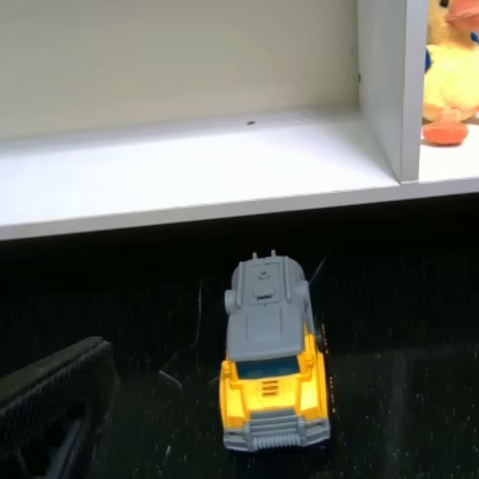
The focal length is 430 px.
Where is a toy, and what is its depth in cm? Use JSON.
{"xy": [273, 391], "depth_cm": 21.4}
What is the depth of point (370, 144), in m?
0.355
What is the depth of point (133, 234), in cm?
45.1
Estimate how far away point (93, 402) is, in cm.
9.1
